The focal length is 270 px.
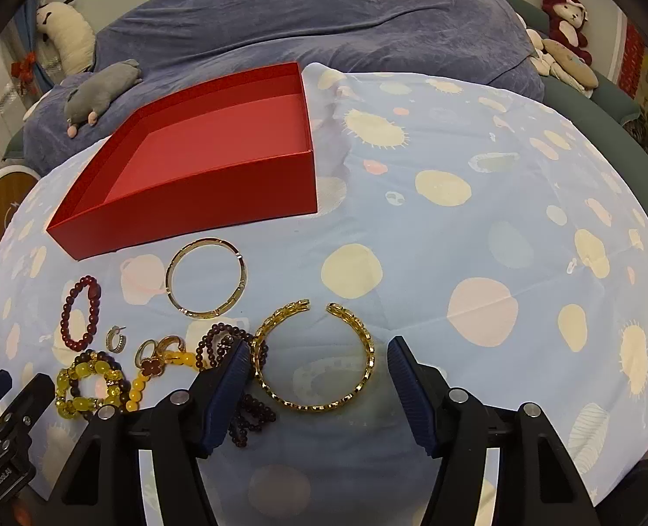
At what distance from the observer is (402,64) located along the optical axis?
0.663 meters

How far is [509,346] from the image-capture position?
0.119 m

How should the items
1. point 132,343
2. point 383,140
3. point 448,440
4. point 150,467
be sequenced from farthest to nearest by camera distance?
point 383,140 → point 132,343 → point 150,467 → point 448,440

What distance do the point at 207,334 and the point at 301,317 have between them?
2.09 inches

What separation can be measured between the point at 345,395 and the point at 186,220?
150 mm

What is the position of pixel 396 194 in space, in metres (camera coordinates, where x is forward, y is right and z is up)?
(0.187, 0.053, 0.050)

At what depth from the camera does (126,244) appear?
0.576 ft

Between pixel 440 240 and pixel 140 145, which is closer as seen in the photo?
pixel 440 240

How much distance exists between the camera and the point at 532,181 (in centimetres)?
19.6

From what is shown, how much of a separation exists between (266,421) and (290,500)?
0.139ft

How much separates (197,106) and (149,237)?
0.237 metres

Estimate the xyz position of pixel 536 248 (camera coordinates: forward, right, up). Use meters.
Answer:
(0.154, 0.157, 0.013)

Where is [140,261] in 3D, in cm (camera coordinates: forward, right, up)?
(17.1, -13.9, 0.3)

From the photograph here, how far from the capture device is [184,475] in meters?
0.041

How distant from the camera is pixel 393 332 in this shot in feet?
0.433

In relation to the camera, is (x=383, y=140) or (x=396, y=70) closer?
(x=383, y=140)

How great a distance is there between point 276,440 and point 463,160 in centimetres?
25.6

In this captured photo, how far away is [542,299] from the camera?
13.2cm

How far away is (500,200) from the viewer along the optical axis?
182 mm

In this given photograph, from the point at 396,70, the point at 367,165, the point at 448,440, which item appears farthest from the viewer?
the point at 396,70

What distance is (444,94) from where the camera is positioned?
0.311m

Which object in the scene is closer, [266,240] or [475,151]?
[266,240]

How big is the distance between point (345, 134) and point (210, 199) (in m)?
0.133
